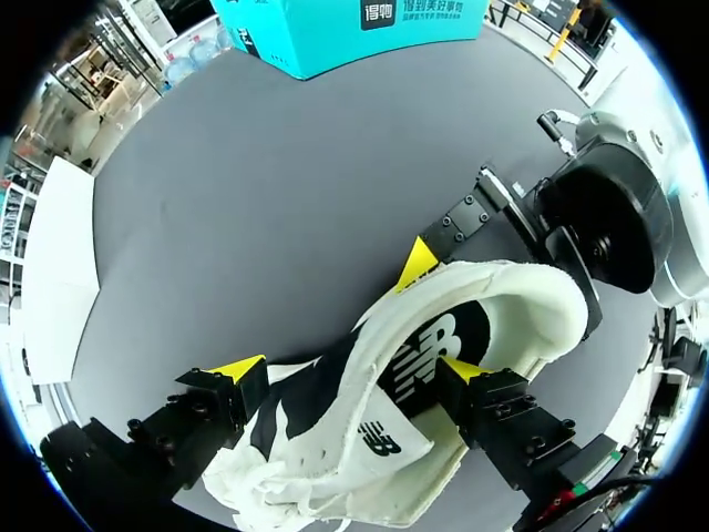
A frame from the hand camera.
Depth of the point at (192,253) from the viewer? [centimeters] Roughly 18.8cm.
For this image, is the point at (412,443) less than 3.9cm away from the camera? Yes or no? no
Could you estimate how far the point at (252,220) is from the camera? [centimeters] 18.9cm.
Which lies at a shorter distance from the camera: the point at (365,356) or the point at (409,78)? The point at (365,356) is closer to the camera.
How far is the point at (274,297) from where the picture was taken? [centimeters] Estimated at 17.9cm.
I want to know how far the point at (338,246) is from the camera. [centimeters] About 18.2cm from the camera.
